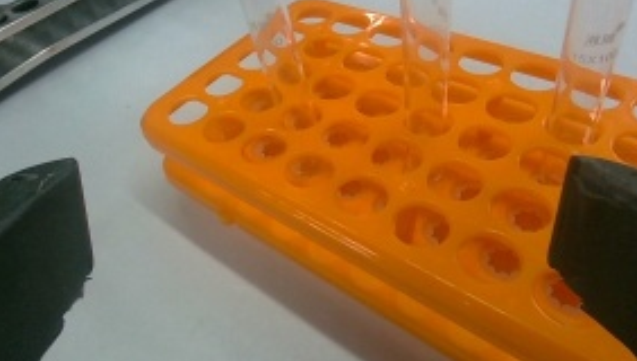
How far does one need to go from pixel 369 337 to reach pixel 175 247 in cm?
9.6

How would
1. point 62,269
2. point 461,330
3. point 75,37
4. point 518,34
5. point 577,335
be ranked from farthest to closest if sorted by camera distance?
point 75,37, point 518,34, point 461,330, point 577,335, point 62,269

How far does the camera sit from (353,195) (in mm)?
173

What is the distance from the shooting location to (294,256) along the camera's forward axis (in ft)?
0.62

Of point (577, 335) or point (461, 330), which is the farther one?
point (461, 330)

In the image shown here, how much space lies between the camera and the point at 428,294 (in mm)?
147

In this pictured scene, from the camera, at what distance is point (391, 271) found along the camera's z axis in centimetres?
15.2

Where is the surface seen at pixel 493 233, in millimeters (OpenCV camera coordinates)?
(53, 16, 153)

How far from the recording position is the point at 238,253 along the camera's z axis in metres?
0.21

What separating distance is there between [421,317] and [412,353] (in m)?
0.03

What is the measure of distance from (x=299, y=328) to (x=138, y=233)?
0.09m

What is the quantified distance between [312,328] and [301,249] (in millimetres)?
31

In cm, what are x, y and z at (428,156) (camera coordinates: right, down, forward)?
(3.8, -0.8, 17.7)

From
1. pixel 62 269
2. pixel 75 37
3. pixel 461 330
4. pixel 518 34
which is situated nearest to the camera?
pixel 62 269

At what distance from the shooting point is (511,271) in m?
0.15

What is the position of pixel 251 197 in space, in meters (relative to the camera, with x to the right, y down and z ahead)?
(-0.025, 0.006, 0.180)

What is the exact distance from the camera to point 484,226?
0.505 feet

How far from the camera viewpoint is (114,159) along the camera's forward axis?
265mm

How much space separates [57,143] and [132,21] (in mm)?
138

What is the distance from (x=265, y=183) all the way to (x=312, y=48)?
9.1 cm

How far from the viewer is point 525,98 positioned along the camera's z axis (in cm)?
19.4

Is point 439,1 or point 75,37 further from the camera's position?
point 75,37
